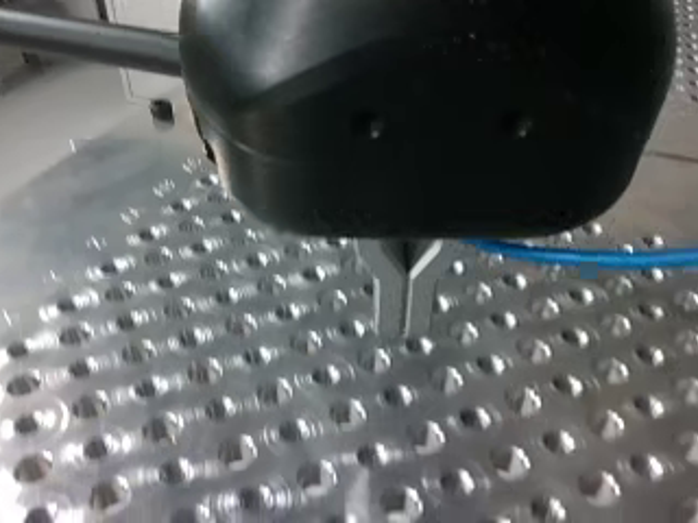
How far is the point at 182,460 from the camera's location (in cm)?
15.2

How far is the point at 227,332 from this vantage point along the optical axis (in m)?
0.19

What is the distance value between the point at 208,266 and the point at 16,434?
2.97 inches

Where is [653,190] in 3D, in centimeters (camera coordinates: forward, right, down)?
(25.5, 11.6, -2.7)

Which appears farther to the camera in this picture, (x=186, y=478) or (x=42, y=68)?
(x=42, y=68)

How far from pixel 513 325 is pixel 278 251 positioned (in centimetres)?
7.9

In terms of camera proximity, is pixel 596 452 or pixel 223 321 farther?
pixel 223 321

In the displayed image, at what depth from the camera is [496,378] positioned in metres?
0.17

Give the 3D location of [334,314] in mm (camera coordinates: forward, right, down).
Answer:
(194, -4, 16)

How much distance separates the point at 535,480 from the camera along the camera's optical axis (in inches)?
5.87

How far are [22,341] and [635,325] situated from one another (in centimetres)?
17.3

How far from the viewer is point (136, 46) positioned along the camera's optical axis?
0.46 m

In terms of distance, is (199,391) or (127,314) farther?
(127,314)

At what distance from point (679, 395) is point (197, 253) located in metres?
0.15

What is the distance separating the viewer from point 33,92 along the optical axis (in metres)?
2.01

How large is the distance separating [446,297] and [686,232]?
0.10 m

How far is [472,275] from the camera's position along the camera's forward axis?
211 mm

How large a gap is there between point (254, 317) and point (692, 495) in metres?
0.12

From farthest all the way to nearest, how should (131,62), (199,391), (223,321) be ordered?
(131,62) → (223,321) → (199,391)

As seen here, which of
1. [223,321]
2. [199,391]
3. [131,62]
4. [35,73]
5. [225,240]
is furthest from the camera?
[35,73]

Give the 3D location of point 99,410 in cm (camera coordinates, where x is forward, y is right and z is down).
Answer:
(16.3, -6.1, 3.7)

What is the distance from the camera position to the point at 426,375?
0.17 metres

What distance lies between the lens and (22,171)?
5.421ft
